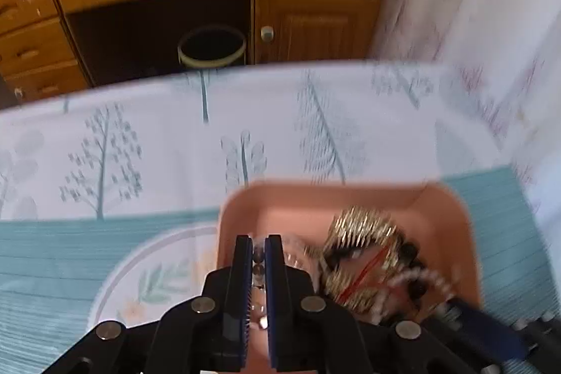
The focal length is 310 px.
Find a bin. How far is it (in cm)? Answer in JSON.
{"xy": [211, 45], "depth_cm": 78.9}
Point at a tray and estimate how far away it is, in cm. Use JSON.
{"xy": [268, 201], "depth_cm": 22.4}
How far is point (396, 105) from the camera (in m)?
0.31
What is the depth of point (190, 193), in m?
0.25
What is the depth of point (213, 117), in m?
0.29
